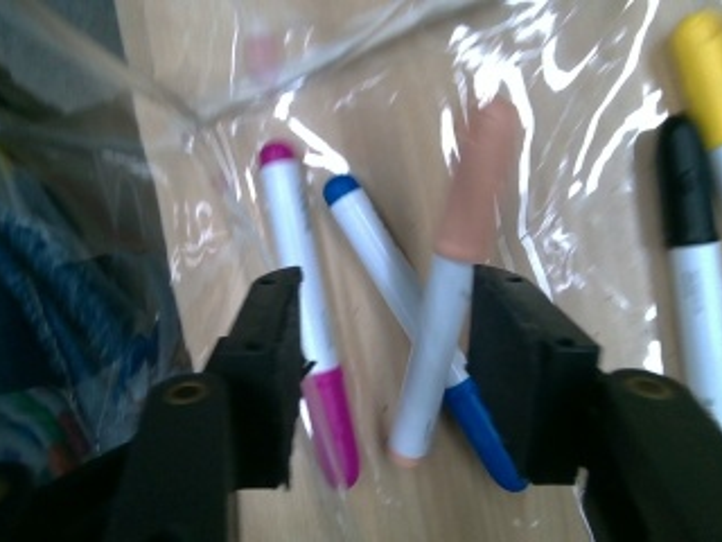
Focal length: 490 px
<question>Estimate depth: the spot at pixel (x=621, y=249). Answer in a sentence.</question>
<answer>The picture puts the spot at pixel (x=621, y=249) at a depth of 190 mm.</answer>
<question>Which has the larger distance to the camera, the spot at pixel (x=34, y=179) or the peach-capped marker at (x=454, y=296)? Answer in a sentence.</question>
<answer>Out of the spot at pixel (x=34, y=179) and the peach-capped marker at (x=454, y=296), the one further from the camera is the spot at pixel (x=34, y=179).</answer>
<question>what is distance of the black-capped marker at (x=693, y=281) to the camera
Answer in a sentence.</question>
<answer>The z-distance from the camera to the black-capped marker at (x=693, y=281) is 175 mm.</answer>
